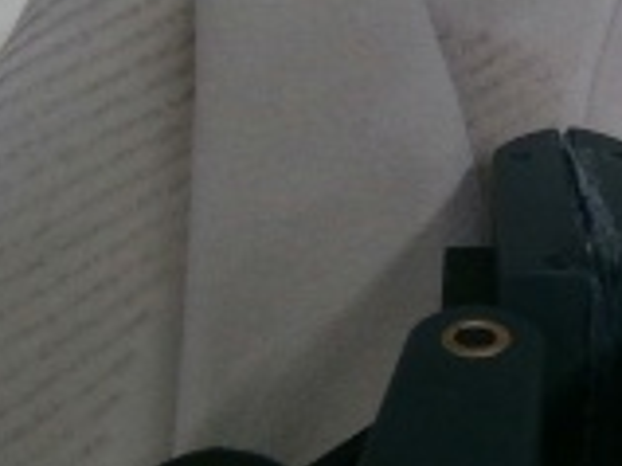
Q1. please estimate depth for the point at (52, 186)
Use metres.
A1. In this image, the depth of the point at (52, 186) is roughly 0.104 m.

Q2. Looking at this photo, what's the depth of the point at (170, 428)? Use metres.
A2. Seen from the camera, the point at (170, 428) lies at a depth of 0.097 m.

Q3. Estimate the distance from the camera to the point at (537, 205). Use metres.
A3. Relative to the camera, the point at (537, 205) sits at a depth of 0.083 m.

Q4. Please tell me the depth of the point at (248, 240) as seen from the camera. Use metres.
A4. In camera coordinates, the point at (248, 240) has a depth of 0.099 m.

